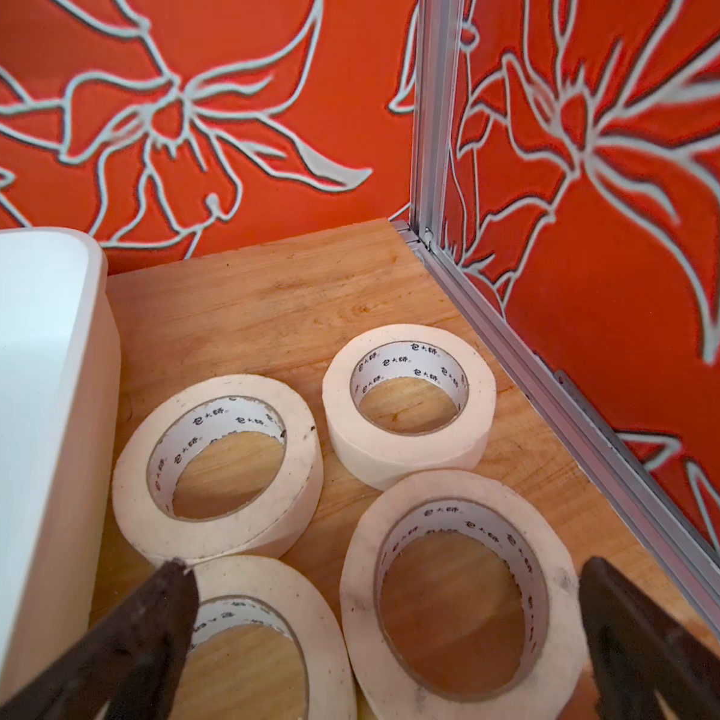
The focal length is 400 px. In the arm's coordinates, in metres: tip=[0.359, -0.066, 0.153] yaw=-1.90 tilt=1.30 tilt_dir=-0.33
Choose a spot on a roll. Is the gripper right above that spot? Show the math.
Roll: at (461, 585)
Where the gripper would land: (387, 689)
Error right in the picture ≈ 0.041 m
Error up in the picture ≈ 0.050 m
Picture right, in the arm's axes = (cos(yaw), sin(yaw)) = (cos(-1.90), sin(-1.90)) = (-0.323, -0.946)
Picture up, in the arm's axes = (-sin(yaw), cos(yaw)) = (0.946, -0.323)
Move = error right · picture right + error up · picture up = 0.041 · (-0.323, -0.946) + 0.050 · (0.946, -0.323) = (0.034, -0.055) m
New position = tip + move = (0.359, -0.066) + (0.034, -0.055) = (0.393, -0.121) m
Distance to move = √(0.034² + (-0.055)²) = 0.065 m
Lined up (within 0.02 m)? 0.065 ≥ 0.02, so no
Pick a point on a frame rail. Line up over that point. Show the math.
Frame rail: at (536, 362)
Where the gripper would land: (387, 689)
Error right in the picture ≈ 0.143 m
Error up in the picture ≈ 0.250 m
Picture right, in the arm's axes = (cos(yaw), sin(yaw)) = (cos(-1.90), sin(-1.90)) = (-0.323, -0.946)
Picture up, in the arm's axes = (-sin(yaw), cos(yaw)) = (0.946, -0.323)
Move = error right · picture right + error up · picture up = 0.143 · (-0.323, -0.946) + 0.250 · (0.946, -0.323) = (0.190, -0.216) m
New position = tip + move = (0.359, -0.066) + (0.190, -0.216) = (0.549, -0.282) m
Distance to move = √(0.190² + (-0.216)²) = 0.288 m
Lined up before the move (within 0.02 m)? 0.288 ≥ 0.02, so no
